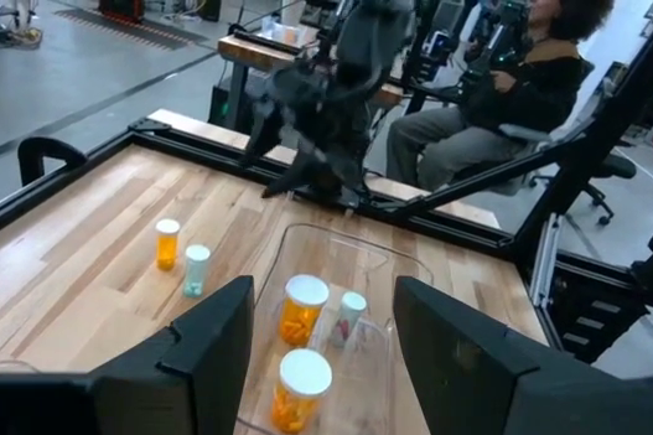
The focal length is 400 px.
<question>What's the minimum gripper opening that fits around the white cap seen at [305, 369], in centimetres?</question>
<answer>Approximately 4.3 centimetres</answer>
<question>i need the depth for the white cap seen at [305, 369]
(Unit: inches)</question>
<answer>Approximately 13.4 inches</answer>
